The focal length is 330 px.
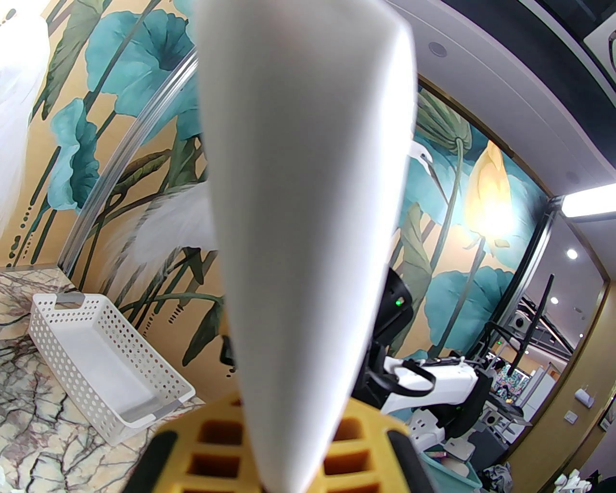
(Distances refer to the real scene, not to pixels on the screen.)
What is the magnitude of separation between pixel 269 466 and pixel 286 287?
0.033 m

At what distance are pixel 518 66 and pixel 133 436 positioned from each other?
2329mm

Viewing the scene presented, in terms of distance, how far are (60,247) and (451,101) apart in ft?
8.798

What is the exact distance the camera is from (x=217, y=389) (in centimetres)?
71.5

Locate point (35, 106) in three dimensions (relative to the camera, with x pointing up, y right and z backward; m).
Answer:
(0.237, -0.444, -0.410)

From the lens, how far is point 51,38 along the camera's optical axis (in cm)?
34.3

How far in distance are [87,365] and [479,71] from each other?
7.946ft

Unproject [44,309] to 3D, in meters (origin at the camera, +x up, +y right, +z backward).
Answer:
(-0.133, -0.431, -0.451)

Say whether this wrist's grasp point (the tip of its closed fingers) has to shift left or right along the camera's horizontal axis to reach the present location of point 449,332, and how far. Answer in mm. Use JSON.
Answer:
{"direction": "right", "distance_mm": 417}

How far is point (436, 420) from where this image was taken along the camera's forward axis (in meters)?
0.378

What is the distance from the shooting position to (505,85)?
1500mm

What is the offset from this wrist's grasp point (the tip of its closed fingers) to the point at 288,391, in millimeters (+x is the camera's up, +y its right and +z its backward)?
(25, 6, 53)

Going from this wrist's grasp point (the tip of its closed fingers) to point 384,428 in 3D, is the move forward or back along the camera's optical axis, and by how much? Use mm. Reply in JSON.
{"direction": "back", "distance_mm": 31}

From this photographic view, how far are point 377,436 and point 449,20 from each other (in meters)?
2.126

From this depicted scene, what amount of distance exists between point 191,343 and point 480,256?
73.4cm

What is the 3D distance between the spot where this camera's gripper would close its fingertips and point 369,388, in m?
0.241

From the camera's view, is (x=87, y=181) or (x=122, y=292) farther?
(x=122, y=292)

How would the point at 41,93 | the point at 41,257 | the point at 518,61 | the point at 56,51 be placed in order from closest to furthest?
the point at 56,51, the point at 41,93, the point at 41,257, the point at 518,61

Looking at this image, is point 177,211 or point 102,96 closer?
point 102,96

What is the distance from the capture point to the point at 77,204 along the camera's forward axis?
69.6cm

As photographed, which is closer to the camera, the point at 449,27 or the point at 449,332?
the point at 449,332

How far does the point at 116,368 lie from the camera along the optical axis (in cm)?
54.3

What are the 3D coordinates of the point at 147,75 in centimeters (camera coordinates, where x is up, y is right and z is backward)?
(38.4, -31.5, -64.5)

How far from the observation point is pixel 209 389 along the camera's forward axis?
716mm

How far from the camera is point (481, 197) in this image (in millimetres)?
674

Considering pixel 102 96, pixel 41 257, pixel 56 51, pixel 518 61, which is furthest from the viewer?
pixel 518 61

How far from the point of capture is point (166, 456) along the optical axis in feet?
0.165
